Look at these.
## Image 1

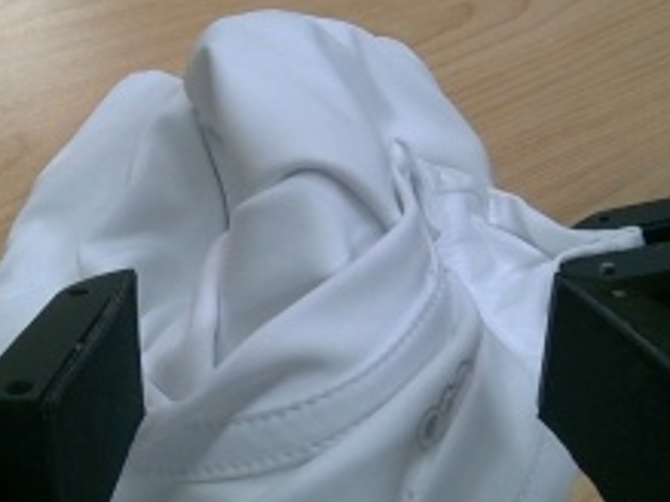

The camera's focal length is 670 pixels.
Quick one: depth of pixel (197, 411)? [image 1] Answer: 10.0 centimetres
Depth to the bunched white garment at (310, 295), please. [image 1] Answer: 10.9 centimetres
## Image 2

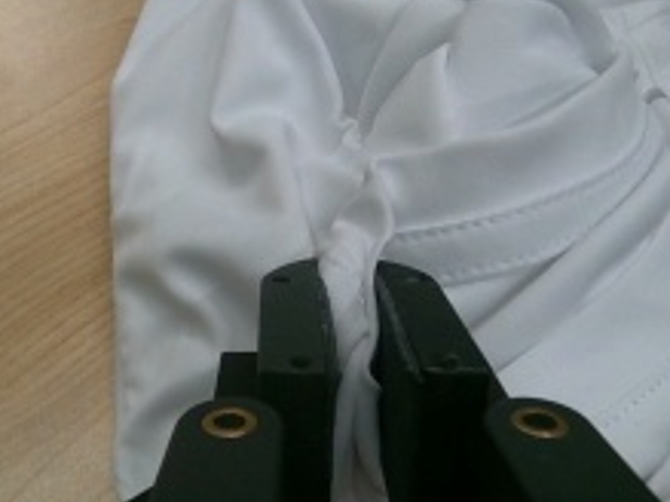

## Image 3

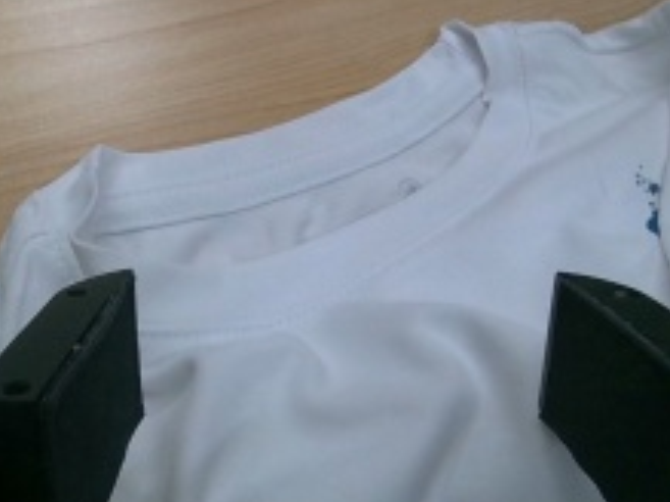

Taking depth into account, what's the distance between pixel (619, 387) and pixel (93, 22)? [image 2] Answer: 15.9 centimetres
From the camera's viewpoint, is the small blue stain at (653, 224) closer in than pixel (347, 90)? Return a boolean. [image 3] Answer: true
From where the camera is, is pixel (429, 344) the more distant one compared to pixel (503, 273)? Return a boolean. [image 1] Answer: false
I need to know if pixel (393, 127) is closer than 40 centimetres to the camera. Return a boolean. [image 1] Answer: true
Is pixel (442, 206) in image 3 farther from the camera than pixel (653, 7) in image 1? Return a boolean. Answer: false
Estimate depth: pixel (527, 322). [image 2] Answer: 10.3 centimetres
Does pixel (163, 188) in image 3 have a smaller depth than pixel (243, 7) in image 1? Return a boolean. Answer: true
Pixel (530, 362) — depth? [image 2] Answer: 10.3 centimetres
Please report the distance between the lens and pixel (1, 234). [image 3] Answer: 14.6 centimetres
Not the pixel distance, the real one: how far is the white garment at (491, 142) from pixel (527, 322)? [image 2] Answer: 2.8 centimetres
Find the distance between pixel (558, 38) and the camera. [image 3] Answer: 21.7 centimetres
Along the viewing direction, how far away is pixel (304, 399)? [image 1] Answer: 10.1 centimetres
